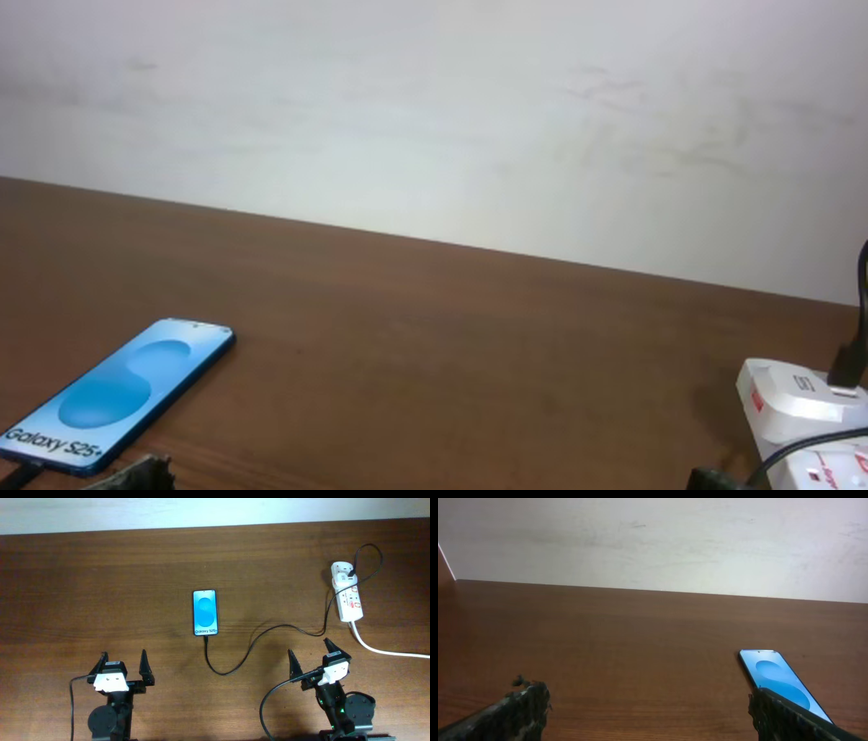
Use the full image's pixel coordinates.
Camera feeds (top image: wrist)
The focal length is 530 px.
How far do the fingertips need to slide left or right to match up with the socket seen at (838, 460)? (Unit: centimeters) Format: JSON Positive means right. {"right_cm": 24.4}
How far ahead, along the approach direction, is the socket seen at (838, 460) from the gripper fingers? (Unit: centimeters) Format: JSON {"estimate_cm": 17.7}
